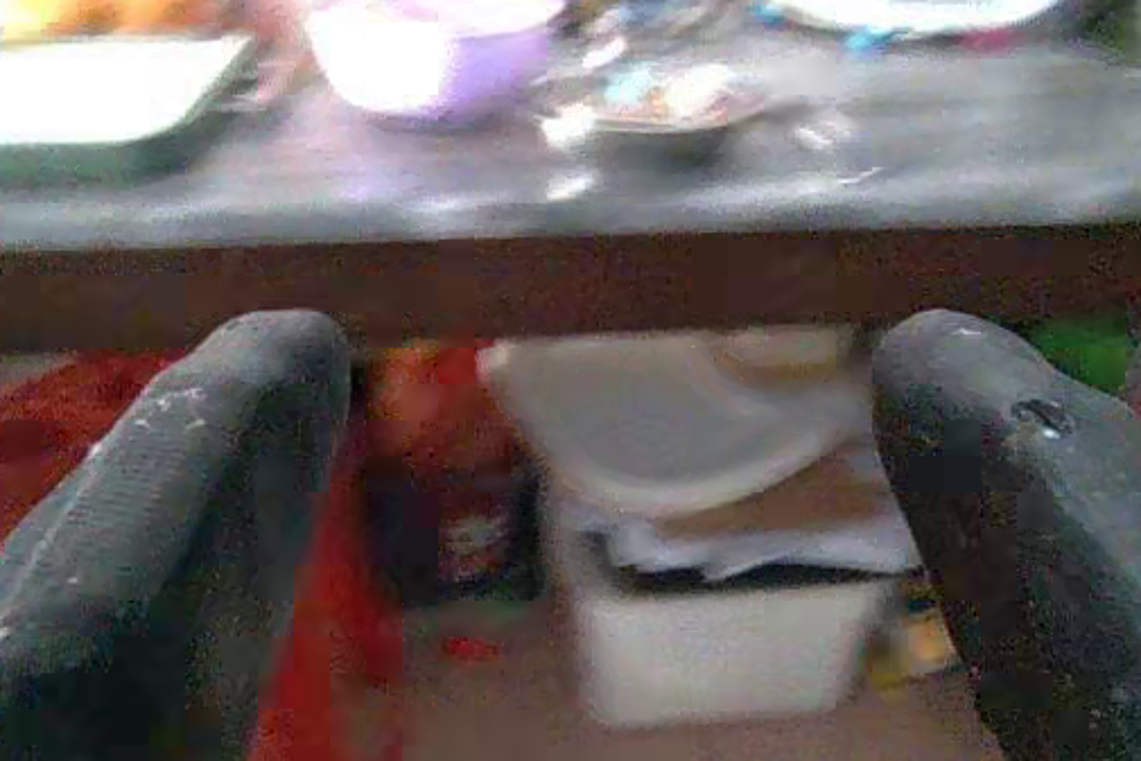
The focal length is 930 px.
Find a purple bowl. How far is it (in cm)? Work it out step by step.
Position in the image: (419, 57)
Opposite edges: (317, 57), (550, 57)
Apparent span = 550 - 317 = 233 px
Real span ≈ 13.9 cm
Depth = focal length × real span / apparent span = 930 × 13.9 / 233 = 55.5 cm
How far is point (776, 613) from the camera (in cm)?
92.6
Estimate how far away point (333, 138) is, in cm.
53.1
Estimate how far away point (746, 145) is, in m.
0.537
